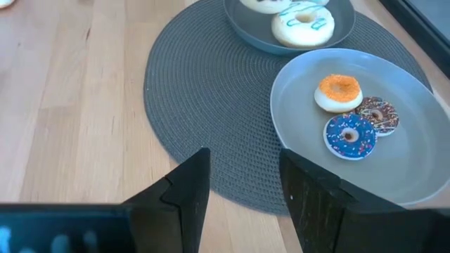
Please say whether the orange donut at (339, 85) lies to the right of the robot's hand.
Yes.
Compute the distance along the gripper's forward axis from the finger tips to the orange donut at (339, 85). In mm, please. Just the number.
158
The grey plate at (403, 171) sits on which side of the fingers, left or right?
right
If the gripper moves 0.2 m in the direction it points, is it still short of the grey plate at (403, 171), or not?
No.
